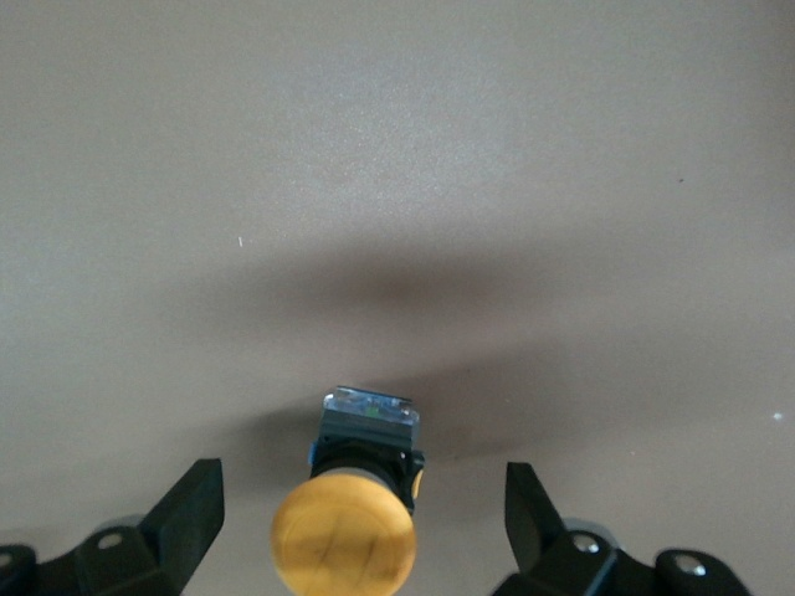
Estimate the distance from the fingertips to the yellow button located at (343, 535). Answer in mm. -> Around 42 millimeters.
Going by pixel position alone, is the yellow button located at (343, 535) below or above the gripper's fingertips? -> Below.
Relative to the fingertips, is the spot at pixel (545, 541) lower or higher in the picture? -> Lower.
